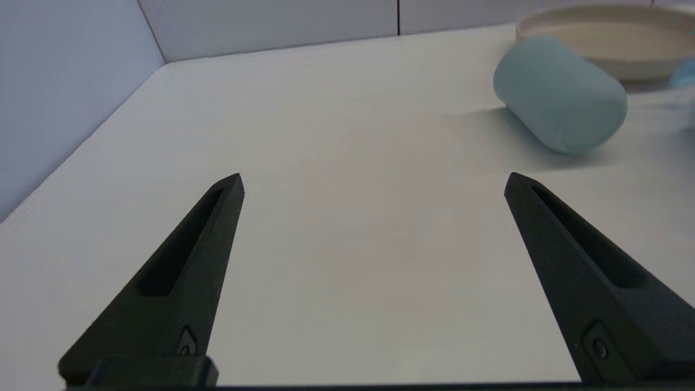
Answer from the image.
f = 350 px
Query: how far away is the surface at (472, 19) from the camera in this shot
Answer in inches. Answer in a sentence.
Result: Along the camera's viewing axis, the surface at (472, 19) is 22.6 inches out.
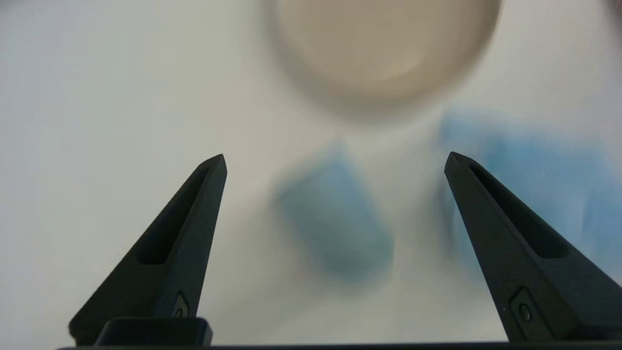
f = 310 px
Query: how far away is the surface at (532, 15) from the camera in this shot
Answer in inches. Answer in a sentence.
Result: Along the camera's viewing axis, the surface at (532, 15) is 12.0 inches out.
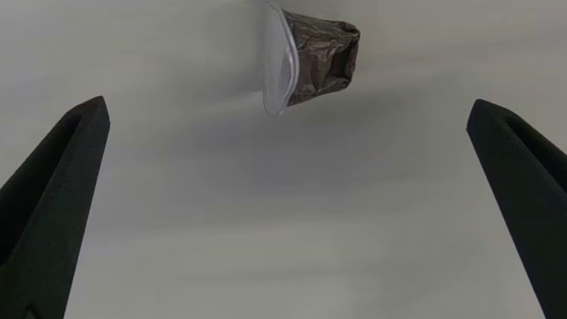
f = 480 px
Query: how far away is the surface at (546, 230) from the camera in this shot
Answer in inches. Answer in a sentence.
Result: Along the camera's viewing axis, the surface at (546, 230) is 3.6 inches out.
